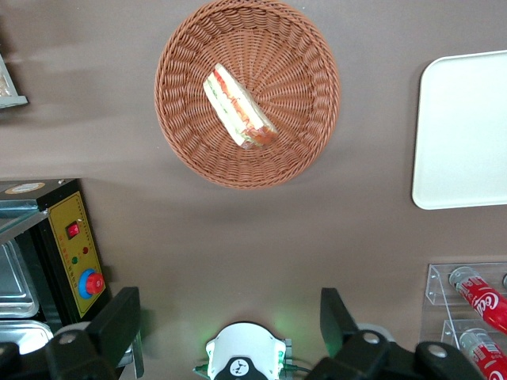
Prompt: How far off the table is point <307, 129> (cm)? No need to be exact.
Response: 2

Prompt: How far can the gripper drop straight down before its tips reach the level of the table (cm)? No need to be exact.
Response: 42

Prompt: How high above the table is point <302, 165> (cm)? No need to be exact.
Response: 6

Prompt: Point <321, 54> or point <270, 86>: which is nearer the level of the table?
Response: point <270, 86>

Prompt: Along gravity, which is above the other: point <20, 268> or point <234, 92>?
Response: point <20, 268>

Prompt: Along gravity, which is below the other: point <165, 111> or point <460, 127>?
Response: point <460, 127>

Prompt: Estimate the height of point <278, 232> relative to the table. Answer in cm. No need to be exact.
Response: 0

